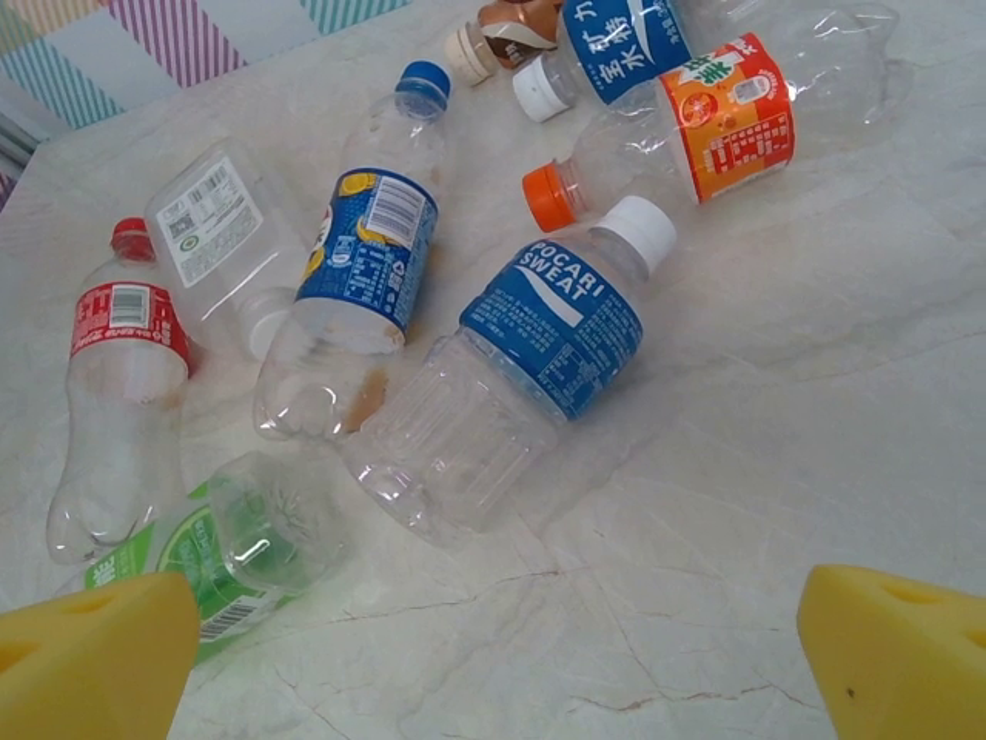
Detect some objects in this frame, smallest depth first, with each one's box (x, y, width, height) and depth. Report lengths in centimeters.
Pocari Sweat bottle: [342, 196, 334, 348], 21.9 cm
clear plastic bottle white label: [459, 240, 183, 179], 22.0 cm
Pocari Sweat bottle: [254, 62, 196, 377], 27.6 cm
brown bottle: [445, 0, 117, 85], 35.8 cm
clear plastic bottle white label: [156, 157, 107, 131], 36.2 cm

